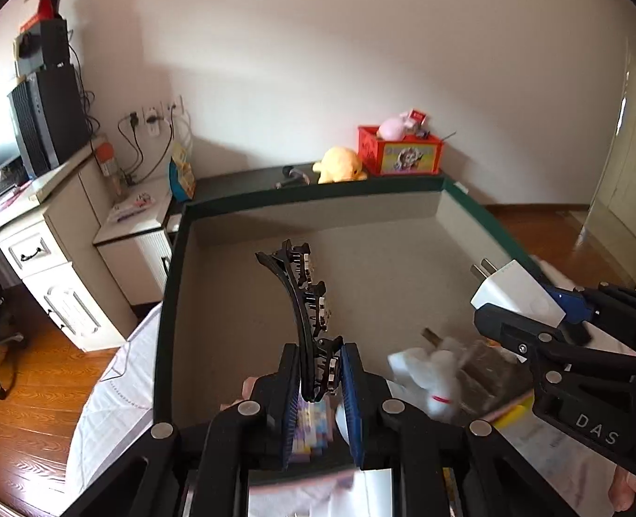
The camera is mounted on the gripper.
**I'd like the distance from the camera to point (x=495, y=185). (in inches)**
61.7 in

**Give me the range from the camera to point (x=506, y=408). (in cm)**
11.3 cm

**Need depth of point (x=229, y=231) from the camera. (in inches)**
10.6 in

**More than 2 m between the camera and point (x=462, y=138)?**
no

